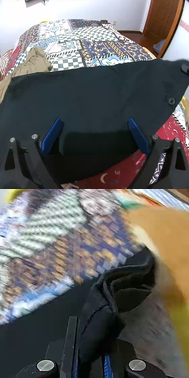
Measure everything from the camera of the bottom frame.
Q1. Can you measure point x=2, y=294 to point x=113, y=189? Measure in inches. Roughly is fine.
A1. 13 inches

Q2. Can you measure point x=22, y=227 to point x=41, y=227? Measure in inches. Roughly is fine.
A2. 6 inches

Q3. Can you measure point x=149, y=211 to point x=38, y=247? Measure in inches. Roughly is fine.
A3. 10 inches

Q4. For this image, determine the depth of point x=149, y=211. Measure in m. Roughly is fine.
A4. 0.31 metres

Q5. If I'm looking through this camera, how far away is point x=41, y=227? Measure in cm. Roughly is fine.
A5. 51 centimetres

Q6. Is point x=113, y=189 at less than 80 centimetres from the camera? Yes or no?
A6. yes

